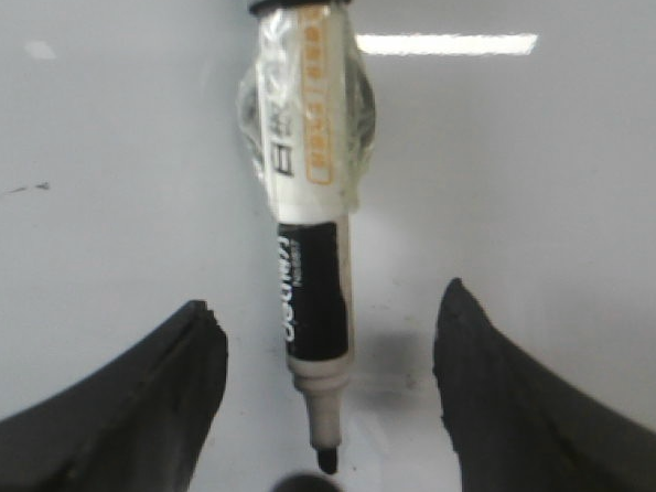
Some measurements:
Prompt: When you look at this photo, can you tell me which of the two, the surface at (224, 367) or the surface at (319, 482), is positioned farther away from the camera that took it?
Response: The surface at (319, 482) is the more distant one.

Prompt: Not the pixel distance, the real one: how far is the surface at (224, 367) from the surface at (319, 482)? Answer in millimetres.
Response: About 55 mm, straight-line.

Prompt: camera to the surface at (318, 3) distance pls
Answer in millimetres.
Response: 94 mm.

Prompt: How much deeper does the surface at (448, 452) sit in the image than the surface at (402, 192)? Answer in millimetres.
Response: By about 24 mm.

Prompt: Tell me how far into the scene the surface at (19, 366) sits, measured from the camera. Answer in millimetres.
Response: Its depth is about 139 mm.

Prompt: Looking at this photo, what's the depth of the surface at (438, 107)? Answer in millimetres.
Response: Around 124 mm.

